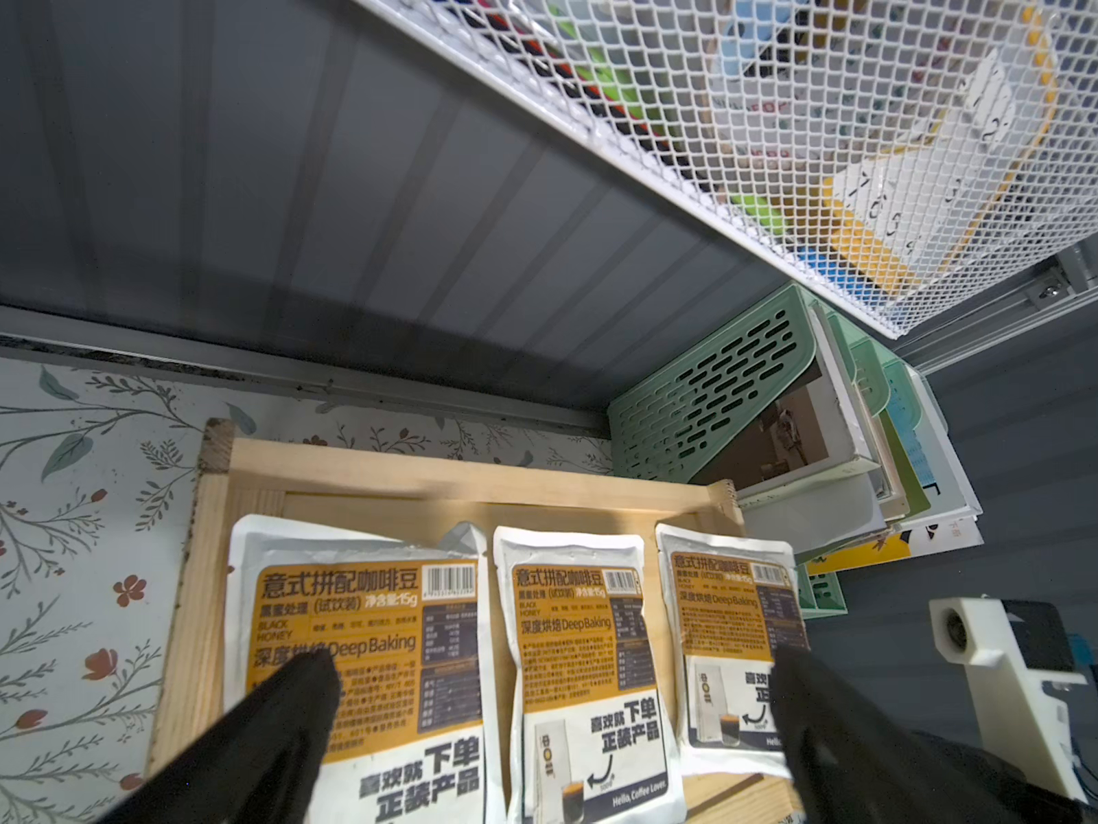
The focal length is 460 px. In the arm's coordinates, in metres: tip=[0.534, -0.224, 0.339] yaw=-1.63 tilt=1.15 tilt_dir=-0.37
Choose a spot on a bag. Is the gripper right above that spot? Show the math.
Bag: at (384, 602)
Spot straight below the gripper: (400, 697)
Offset right in the picture: about -0.012 m
Offset up in the picture: about 0.026 m
Picture right, in the arm's axes = (cos(yaw), sin(yaw)) = (cos(-1.63), sin(-1.63)) = (-0.059, -0.998)
Picture up, in the arm's axes = (-sin(yaw), cos(yaw)) = (0.998, -0.059)
Move = offset right * picture right + offset up * picture up = -0.012 * (-0.059, -0.998) + 0.026 * (0.998, -0.059) = (0.027, 0.010) m
New position = tip + move = (0.534, -0.224) + (0.027, 0.010) = (0.561, -0.214) m
Distance to move = sqrt(0.027^2 + 0.010^2) = 0.029 m
Lined up (within 0.02 m)? 0.029 >= 0.02, so no
